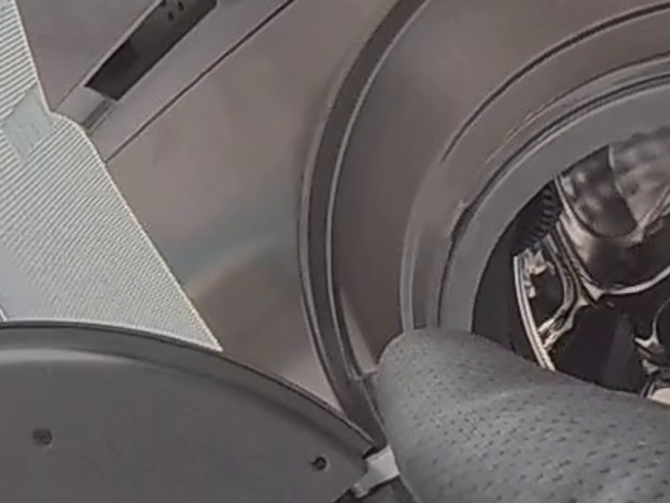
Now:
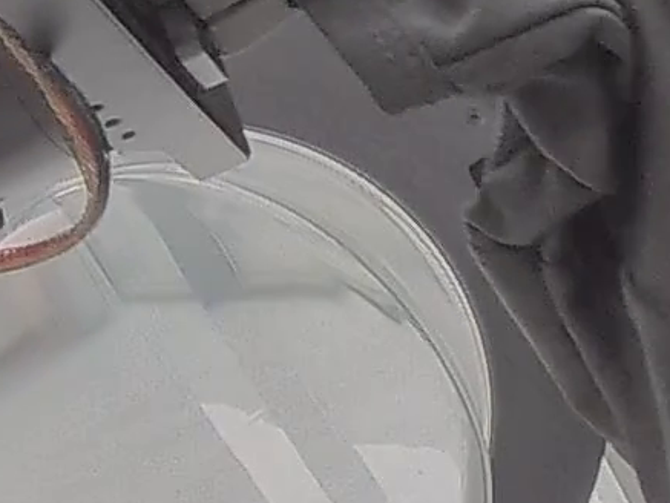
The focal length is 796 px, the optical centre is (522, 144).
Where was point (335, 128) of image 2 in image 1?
[177, 499]
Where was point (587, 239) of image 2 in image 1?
moved
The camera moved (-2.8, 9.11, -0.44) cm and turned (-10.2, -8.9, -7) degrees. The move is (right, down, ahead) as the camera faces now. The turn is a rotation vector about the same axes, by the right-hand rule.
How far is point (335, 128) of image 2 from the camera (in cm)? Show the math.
Same point in image 1: (177, 499)
Lens distortion: too large to triangulate
Estimated depth ≈ 37.8 cm
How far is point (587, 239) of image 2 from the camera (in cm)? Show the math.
Same point in image 1: it moved, so can't triangulate
Estimated depth ≈ 16.9 cm
